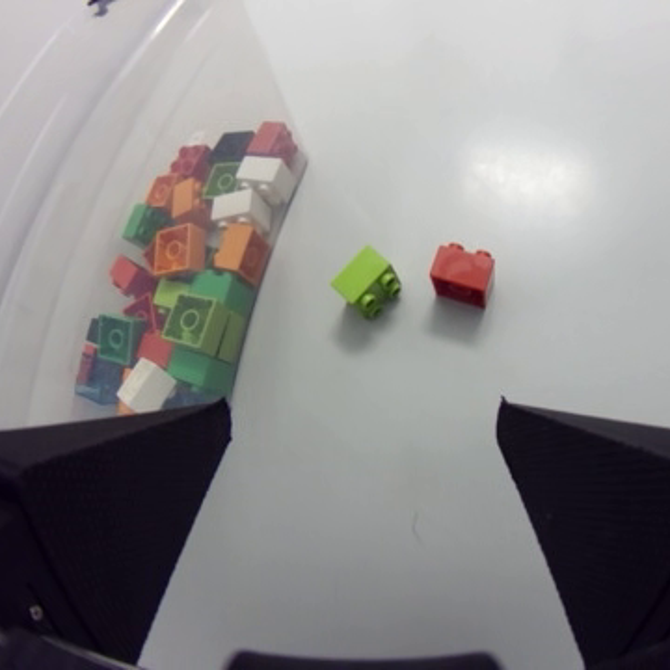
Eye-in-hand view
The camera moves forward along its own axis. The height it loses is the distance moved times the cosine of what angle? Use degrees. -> 24
